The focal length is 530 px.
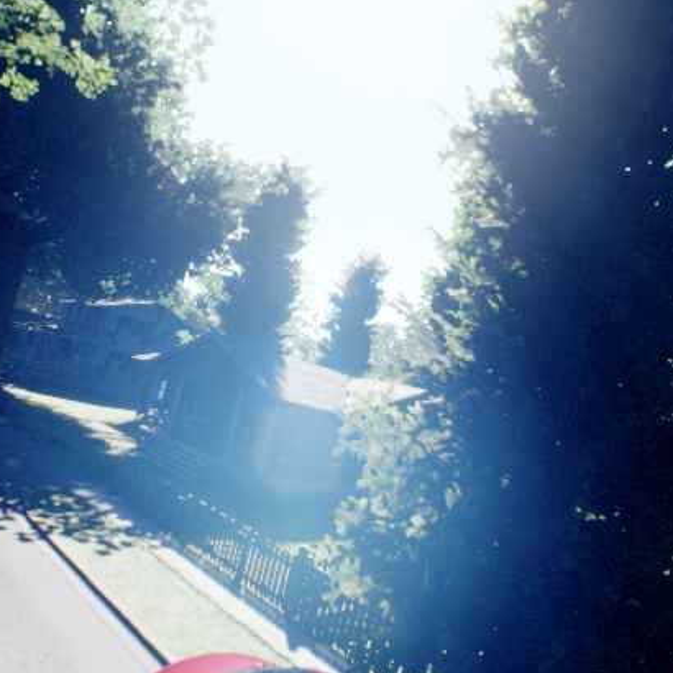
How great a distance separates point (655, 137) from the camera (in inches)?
359

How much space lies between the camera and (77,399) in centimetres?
4172

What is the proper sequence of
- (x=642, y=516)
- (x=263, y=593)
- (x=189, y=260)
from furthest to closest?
(x=189, y=260) → (x=263, y=593) → (x=642, y=516)

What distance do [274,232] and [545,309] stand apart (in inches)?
1226

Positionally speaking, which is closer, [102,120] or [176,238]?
[102,120]

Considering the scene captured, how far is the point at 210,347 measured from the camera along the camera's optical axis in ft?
85.5

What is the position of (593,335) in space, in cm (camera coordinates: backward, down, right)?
(-771, -1, 367)

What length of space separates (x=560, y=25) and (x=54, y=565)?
48.5 ft

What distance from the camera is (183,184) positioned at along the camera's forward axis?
109 feet

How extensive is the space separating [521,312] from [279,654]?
7627 mm

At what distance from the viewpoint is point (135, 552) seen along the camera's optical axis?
1287cm

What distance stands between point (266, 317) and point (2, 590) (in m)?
28.6

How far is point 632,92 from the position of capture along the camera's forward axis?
8.83 meters

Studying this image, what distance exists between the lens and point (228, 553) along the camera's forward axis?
14.9 meters

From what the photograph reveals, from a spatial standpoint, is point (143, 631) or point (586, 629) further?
point (143, 631)

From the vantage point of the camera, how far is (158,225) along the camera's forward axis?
35018 mm

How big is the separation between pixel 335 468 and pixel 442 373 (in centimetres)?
1631

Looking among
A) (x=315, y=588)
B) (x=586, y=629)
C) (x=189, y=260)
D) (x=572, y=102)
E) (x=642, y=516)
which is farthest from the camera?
(x=189, y=260)

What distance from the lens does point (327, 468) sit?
2581 centimetres

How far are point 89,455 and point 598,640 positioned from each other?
21341 mm

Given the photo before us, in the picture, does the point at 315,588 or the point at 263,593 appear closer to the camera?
the point at 315,588

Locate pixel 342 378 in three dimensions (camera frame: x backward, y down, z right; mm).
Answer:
(-30986, 2456, 266)

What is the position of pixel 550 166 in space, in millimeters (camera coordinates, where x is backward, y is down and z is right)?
(-8782, -2795, 3497)
